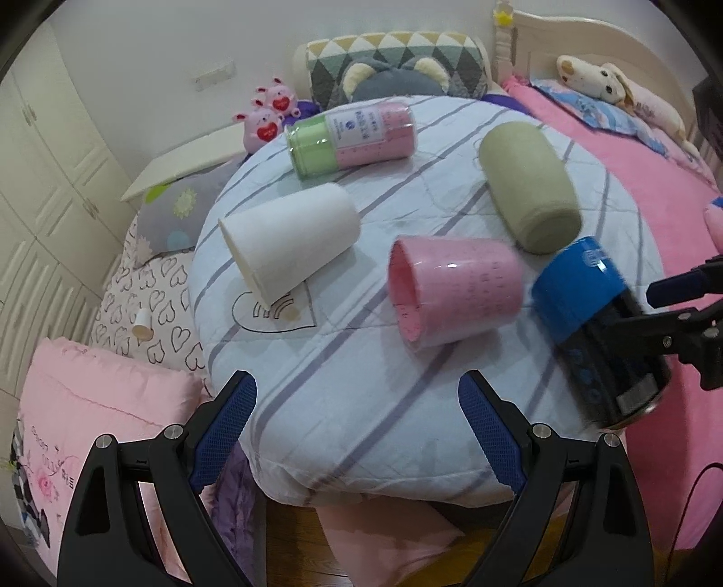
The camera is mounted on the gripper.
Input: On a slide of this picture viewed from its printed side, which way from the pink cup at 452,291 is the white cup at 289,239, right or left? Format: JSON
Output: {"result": "left"}
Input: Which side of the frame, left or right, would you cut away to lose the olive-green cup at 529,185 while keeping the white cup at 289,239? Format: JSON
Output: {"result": "right"}
